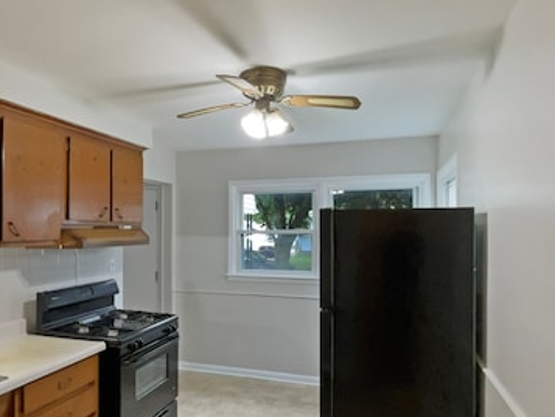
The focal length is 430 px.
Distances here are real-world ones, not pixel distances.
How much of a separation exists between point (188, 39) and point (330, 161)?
259 centimetres

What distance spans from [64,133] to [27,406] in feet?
5.39

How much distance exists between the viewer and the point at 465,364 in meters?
2.27

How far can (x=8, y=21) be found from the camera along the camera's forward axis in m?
1.83

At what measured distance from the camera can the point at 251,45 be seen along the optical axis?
6.97 ft

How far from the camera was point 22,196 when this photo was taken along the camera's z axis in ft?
7.56

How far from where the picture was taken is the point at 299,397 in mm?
4016

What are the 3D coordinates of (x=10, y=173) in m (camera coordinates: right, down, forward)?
(-1.45, -0.19, 2.24)

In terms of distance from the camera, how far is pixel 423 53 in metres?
2.33

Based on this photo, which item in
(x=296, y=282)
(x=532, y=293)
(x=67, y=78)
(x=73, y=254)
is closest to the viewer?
(x=532, y=293)

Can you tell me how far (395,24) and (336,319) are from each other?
1.51m

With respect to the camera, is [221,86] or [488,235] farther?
[221,86]

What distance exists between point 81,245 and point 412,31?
2.17 meters

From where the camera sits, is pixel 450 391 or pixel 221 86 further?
pixel 221 86

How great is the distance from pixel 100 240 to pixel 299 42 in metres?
1.75

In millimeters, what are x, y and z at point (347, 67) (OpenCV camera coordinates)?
(370, -762, 2472)

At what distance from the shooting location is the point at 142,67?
7.77 feet

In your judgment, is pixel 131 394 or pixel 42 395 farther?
pixel 131 394

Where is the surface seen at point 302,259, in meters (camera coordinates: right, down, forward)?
(0.24, 0.55, 4.55)

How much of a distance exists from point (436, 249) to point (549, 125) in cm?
101

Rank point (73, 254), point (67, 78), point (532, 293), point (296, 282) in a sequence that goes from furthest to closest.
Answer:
point (296, 282) → point (73, 254) → point (67, 78) → point (532, 293)

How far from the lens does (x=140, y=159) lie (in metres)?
3.58

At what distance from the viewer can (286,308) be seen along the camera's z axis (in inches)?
175
